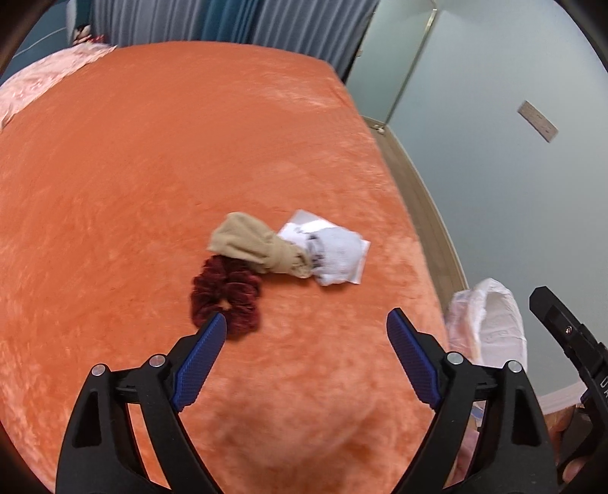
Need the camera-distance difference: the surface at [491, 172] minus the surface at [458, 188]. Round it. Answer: My estimate is -23 cm.
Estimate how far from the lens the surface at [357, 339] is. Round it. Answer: Roughly 24 cm.
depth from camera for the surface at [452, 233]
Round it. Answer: 115 cm.
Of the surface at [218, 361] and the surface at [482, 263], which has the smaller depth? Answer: The surface at [218, 361] is closer to the camera.
